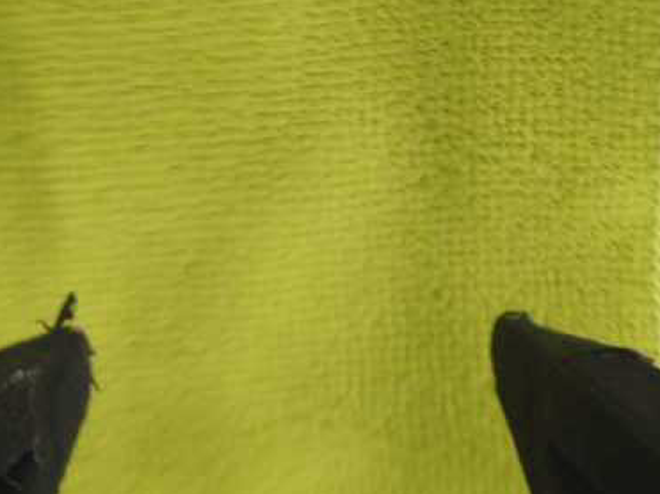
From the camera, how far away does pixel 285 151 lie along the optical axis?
188mm

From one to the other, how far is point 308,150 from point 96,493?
72 millimetres

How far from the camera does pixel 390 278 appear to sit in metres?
0.191

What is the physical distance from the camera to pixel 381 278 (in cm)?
19.1

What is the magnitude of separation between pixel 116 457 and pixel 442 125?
3.19 inches

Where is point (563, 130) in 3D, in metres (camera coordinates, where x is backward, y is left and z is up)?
(-0.186, -0.038, 0.019)

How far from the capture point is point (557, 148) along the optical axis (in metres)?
0.187

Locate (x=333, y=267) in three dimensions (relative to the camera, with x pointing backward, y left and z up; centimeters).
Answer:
(-19.1, -0.1, -0.3)

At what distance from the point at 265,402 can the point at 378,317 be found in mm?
25

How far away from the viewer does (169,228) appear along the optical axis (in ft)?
0.623

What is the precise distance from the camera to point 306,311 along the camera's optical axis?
192 millimetres

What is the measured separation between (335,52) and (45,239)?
5.8 cm

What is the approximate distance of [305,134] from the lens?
0.614ft

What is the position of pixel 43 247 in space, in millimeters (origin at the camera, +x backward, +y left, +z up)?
(-191, 48, 0)

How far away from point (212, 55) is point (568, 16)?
0.188 ft

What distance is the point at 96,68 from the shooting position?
186mm

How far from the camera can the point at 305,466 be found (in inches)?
7.82

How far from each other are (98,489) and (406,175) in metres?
0.078
